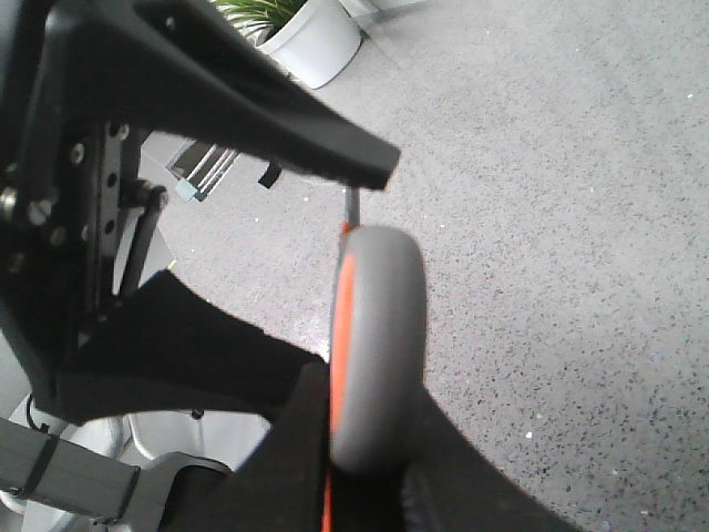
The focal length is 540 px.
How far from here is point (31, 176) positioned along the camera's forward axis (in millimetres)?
133

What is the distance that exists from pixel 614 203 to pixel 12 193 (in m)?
0.385

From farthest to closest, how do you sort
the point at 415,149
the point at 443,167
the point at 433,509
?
the point at 415,149, the point at 443,167, the point at 433,509

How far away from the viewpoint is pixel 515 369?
1.236ft

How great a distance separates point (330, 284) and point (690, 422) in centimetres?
38.8

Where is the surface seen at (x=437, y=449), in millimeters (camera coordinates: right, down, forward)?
(11, 28, 79)

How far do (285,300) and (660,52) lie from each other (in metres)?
0.457

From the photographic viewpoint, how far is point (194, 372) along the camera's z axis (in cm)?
15.1

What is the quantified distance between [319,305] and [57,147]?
0.474m

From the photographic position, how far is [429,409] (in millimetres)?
92

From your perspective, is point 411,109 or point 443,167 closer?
point 443,167

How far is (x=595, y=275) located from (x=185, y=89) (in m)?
0.336

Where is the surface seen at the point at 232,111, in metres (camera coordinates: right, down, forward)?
(-0.027, -0.030, 0.115)

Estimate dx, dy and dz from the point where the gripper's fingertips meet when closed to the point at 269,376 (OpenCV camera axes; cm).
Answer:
(-2.6, 0.3, 3.9)

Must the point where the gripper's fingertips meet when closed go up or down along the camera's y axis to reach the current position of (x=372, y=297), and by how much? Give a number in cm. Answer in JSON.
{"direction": "up", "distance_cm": 2.6}

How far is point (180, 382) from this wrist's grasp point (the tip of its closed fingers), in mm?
59

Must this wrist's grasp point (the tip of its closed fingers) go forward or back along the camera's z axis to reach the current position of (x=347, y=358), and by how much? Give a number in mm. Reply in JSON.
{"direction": "back", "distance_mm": 44}

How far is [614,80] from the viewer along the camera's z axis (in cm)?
48.5

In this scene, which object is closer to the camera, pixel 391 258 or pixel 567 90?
pixel 391 258

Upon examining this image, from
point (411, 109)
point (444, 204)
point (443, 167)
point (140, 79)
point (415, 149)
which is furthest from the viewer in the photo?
point (411, 109)

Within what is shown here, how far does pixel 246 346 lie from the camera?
0.164 meters

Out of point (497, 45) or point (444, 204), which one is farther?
point (497, 45)

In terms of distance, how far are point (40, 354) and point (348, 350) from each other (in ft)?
0.373

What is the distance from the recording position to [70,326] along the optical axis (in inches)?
6.05

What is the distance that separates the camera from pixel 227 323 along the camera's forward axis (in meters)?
0.170

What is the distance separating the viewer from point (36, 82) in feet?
0.375

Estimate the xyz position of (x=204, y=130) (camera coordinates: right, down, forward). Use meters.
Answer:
(-0.033, -0.027, 0.117)
